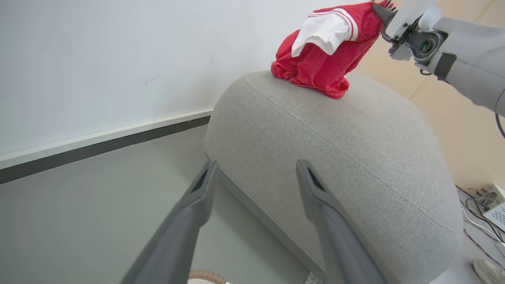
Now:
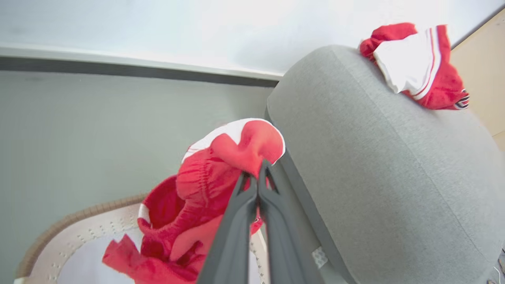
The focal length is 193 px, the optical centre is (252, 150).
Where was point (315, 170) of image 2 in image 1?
[275, 203]
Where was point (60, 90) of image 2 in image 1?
out of view
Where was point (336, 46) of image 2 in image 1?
[249, 76]
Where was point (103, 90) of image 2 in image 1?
[1, 202]
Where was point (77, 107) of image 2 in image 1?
out of view
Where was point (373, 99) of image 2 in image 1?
[301, 119]
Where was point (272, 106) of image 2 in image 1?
[210, 150]
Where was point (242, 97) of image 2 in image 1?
[178, 145]
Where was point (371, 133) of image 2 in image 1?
[311, 152]
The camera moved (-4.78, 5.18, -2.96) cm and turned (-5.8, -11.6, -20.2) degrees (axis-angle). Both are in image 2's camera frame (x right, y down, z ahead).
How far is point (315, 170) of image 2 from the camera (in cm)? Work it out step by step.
Same point in image 1: (275, 203)
Lens distortion: small
Corrected for the turn = (275, 203) rotated by (5.8, 11.6, 20.2) degrees = (297, 196)
Parallax in y = 196 − 170 = 26 px
Pixels from centre = 196 − 150 = 46 px
Depth = (focal length × move down − pixels from centre × move ahead) ÷ parallax = (193 × 5.18 − 46 × (-2.96)) ÷ 26 = (999.74 − (-136.16)) ÷ 26 = 1135.9 ÷ 26 = 43.7 cm
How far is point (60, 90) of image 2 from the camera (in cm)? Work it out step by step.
Same point in image 1: out of view, so can't triangulate
Depth by eye ≈ 43.1 cm
